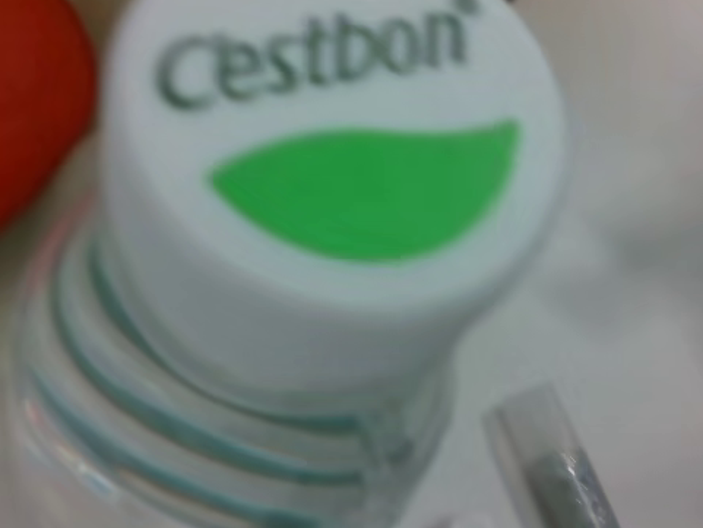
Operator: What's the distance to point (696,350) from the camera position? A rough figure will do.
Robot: Around 27 centimetres.
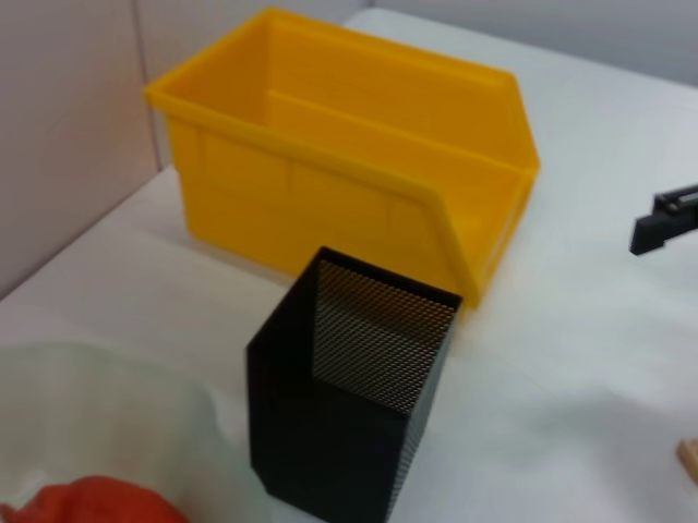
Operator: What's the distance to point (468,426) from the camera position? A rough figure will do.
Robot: Around 37 centimetres.
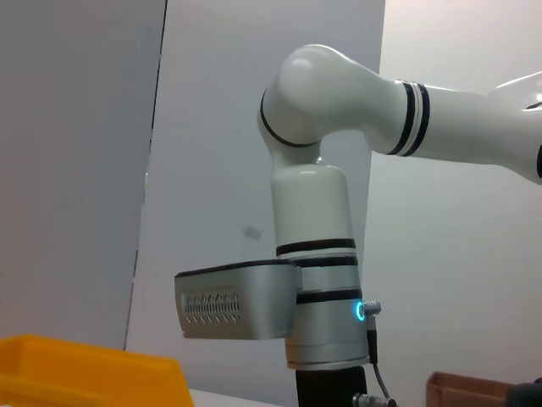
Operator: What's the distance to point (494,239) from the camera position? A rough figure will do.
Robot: Around 233 centimetres.
